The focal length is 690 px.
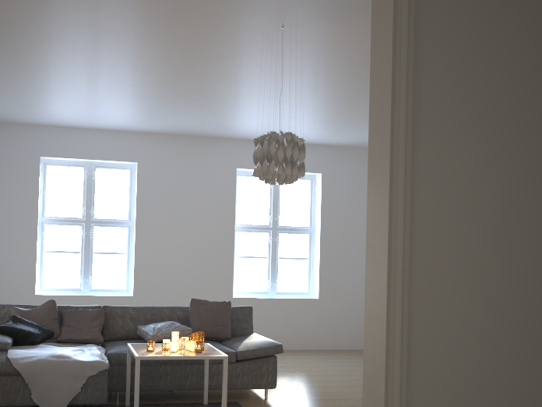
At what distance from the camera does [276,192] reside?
9.54 m

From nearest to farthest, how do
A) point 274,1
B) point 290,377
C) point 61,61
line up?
point 274,1 < point 61,61 < point 290,377

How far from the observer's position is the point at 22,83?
6.37m

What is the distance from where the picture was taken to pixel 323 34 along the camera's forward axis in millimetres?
4880

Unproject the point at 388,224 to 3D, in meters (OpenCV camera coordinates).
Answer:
(0.32, 0.06, 1.93)

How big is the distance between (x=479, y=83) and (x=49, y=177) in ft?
24.7

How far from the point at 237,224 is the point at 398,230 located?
24.6 ft

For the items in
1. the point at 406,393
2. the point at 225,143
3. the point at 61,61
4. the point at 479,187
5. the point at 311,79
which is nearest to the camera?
the point at 406,393

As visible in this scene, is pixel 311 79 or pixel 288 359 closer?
pixel 311 79

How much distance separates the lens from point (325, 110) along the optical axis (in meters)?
7.32

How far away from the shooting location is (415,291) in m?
1.94

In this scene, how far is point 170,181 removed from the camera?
29.3ft

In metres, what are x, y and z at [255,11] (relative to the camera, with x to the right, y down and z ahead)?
(-0.10, -1.21, 4.44)

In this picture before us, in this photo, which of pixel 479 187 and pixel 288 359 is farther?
pixel 288 359

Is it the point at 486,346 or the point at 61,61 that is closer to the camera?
the point at 486,346

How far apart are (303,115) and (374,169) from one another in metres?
5.66

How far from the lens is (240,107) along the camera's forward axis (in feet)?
23.8

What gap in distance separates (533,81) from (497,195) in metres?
0.36

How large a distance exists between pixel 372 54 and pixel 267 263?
7.51m

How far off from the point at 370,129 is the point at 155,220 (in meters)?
6.99

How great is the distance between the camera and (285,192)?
9.63 m

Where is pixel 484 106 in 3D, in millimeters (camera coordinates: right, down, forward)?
(613, -277, 2037)

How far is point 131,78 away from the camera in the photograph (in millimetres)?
6141
